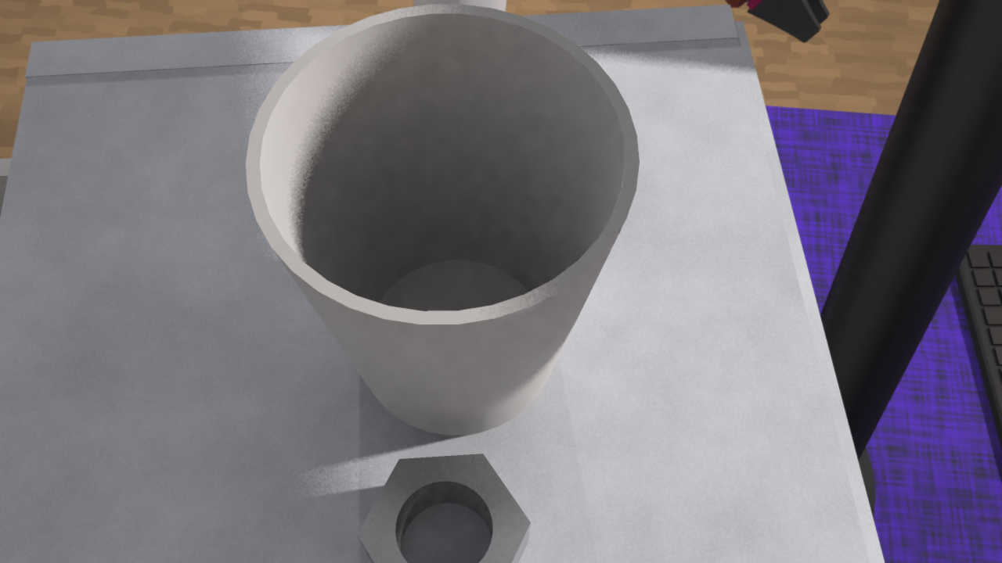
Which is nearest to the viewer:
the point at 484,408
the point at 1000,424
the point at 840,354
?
the point at 484,408

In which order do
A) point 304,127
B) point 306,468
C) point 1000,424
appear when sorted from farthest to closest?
point 1000,424 → point 306,468 → point 304,127

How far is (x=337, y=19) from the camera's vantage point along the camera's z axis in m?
2.107

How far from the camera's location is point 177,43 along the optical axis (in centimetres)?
35.6

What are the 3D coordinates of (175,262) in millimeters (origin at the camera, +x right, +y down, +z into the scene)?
(-103, -6, 313)

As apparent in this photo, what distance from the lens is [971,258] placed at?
885mm

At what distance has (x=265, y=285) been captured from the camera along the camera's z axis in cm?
30.9

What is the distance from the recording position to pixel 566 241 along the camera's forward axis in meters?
0.267

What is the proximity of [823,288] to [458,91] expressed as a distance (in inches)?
27.76

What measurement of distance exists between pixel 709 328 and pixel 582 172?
3.29 inches

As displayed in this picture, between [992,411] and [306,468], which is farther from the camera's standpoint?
[992,411]

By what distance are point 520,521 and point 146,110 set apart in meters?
0.196

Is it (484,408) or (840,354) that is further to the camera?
(840,354)

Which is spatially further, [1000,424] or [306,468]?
[1000,424]

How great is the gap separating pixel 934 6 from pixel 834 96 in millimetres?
357

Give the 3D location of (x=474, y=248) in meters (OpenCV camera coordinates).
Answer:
(-0.008, -0.010, 0.304)

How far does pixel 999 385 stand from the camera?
0.829m

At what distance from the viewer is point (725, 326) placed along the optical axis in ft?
0.996

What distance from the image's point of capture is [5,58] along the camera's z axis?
204.9cm

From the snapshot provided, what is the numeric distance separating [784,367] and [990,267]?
685 mm

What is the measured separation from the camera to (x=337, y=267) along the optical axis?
26.7cm

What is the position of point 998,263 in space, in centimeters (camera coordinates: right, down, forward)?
(44.4, -1.6, 88.3)

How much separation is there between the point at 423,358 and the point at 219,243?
12.8 cm
